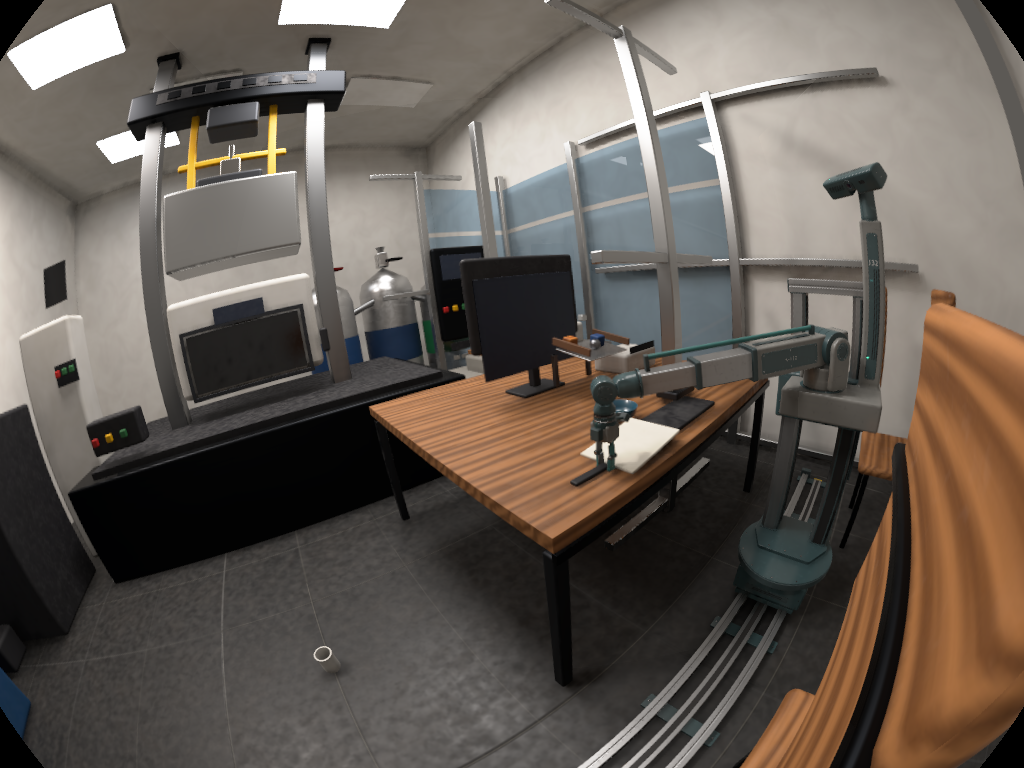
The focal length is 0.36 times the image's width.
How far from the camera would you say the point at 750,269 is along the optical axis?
2.112m

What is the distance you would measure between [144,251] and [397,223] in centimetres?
410.3

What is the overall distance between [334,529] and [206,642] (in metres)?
1.138

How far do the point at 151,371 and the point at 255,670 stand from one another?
4.772 metres

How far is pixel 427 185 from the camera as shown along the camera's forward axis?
5412mm

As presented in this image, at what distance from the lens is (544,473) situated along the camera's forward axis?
3.482 ft

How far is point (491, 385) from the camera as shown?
2.122m

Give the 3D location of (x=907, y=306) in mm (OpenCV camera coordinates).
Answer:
(2401, -470, 1232)

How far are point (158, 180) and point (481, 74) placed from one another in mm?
3556

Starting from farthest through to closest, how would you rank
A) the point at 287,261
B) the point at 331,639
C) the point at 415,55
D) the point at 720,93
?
the point at 287,261 → the point at 415,55 → the point at 720,93 → the point at 331,639

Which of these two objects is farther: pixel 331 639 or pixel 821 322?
pixel 821 322

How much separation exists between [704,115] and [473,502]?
3263 mm

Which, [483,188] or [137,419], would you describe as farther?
[483,188]

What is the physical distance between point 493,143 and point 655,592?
477.6 cm

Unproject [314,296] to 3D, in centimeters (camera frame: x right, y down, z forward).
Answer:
(-199.8, -88.5, 325.0)

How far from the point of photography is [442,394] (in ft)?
6.756

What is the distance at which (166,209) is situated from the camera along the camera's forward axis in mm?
1537

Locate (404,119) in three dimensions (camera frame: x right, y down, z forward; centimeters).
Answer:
(-151.3, -372.2, 404.2)

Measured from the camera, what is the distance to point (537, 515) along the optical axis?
860 mm

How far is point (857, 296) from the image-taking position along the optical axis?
78.1 centimetres

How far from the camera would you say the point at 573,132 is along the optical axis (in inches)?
116.00

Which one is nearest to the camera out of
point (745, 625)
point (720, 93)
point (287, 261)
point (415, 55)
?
point (745, 625)

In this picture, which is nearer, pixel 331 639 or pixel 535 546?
pixel 331 639
